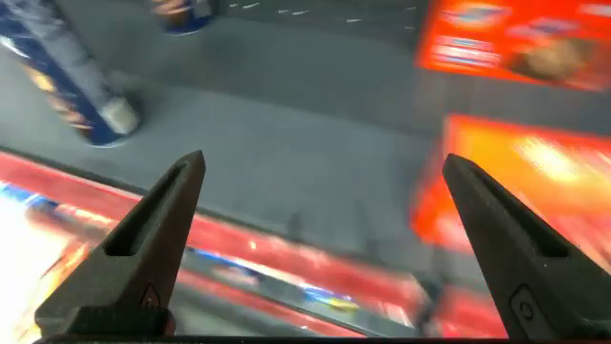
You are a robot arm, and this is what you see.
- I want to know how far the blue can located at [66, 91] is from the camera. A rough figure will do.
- 274 mm.
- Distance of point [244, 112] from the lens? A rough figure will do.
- I'd estimate 348 mm.
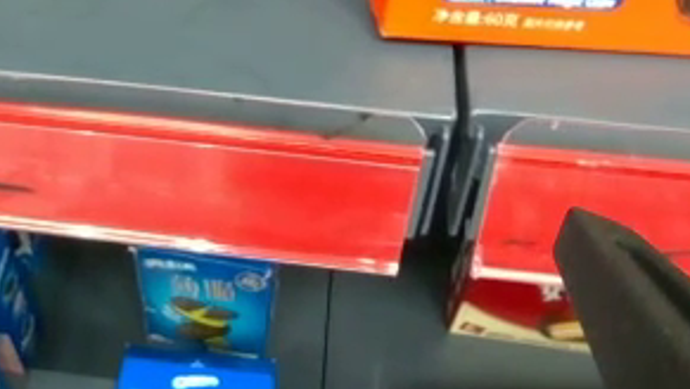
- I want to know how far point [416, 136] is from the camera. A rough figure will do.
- 232 mm.
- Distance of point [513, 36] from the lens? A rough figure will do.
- I'd estimate 251 mm.
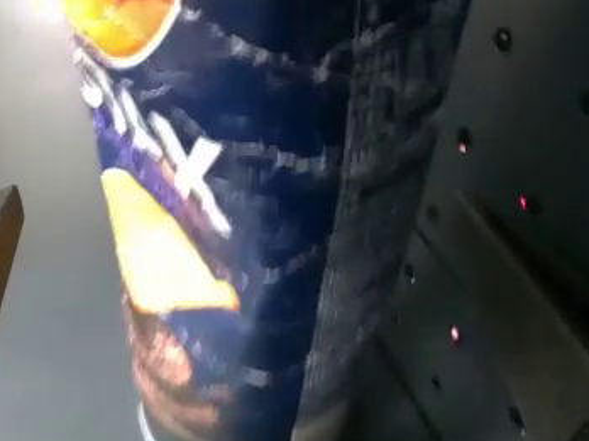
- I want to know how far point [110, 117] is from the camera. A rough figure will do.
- 84 mm.
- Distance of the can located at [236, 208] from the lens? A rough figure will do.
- I'd estimate 83 mm.
